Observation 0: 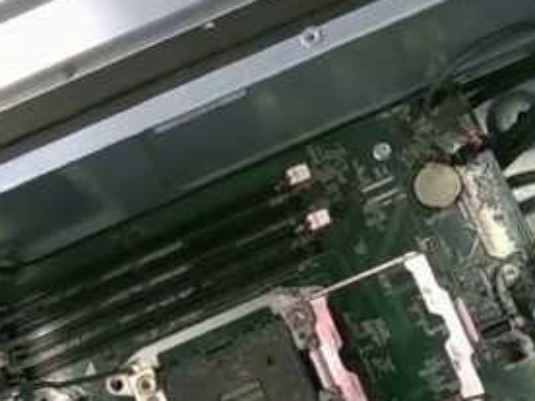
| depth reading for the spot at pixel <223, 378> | 32 centimeters |
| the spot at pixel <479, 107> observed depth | 37 centimeters |
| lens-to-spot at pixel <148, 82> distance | 19 centimeters |
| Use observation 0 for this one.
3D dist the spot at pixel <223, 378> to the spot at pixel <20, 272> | 10 centimeters |
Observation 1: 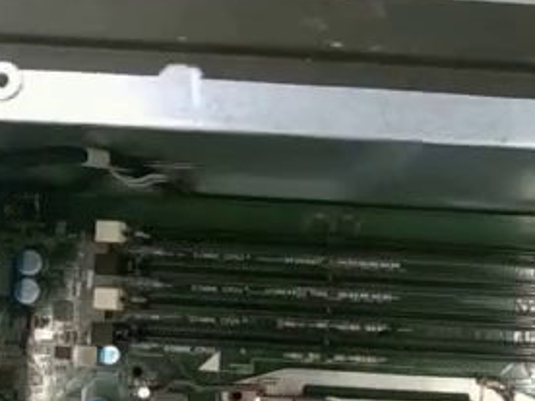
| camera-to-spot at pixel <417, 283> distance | 25 centimeters |
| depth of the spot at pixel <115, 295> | 22 centimeters |
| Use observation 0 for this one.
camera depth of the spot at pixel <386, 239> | 34 centimeters |
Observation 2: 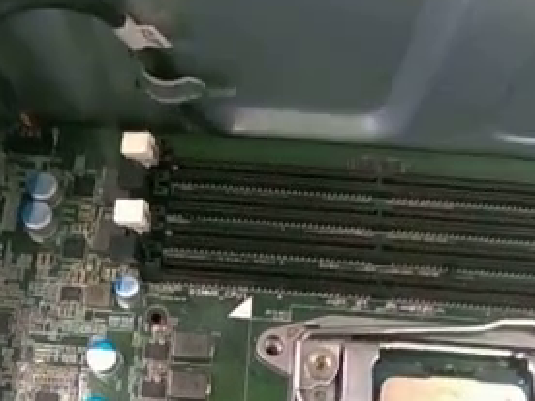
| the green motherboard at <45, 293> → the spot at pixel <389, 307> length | 9 centimeters |
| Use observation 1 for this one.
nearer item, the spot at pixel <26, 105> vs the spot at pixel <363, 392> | the spot at pixel <26, 105> |
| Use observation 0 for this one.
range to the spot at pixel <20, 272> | 33 centimeters |
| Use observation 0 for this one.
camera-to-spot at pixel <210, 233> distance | 33 centimeters |
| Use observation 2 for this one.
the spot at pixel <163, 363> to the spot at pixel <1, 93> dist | 8 centimeters |
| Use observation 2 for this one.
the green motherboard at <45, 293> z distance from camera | 21 centimeters |
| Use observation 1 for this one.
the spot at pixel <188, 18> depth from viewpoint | 10 centimeters |
